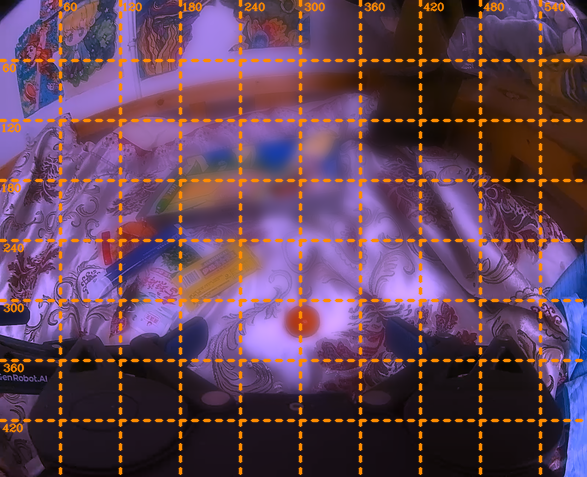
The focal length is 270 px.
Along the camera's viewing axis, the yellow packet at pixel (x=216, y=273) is 334 millimetres out.
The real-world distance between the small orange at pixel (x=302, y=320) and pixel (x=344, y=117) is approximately 490 millimetres.
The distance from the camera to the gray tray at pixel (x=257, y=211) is 399 millimetres.
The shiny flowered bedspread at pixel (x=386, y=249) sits 347 millimetres from the camera.
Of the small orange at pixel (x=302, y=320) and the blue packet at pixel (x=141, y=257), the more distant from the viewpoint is the blue packet.
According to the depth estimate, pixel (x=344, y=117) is 564 millimetres from the camera.
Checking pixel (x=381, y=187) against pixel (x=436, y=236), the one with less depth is pixel (x=436, y=236).
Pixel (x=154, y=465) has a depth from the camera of 33 millimetres.
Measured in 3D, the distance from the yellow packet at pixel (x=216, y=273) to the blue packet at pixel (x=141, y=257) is 123 millimetres.
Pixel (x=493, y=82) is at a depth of 317 millimetres.
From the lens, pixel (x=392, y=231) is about 366 millimetres away.
